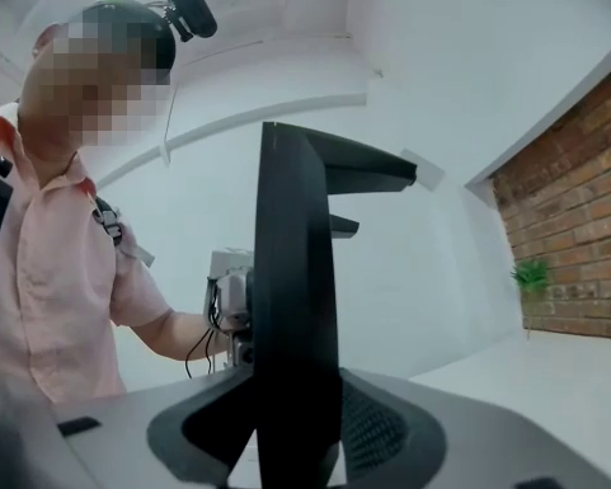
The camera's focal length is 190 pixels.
Q1. Report the depth value at point <352, 243>. Report lengths in millimeters. Leave out the unit.
A1. 797

Q2. Is point <262, 243> nearer to the camera than point <366, 149>, or the other way round?
A2. point <262, 243>

Q3. Point <315, 236> and point <418, 224>: which one is nearer to the camera?
A3. point <315, 236>

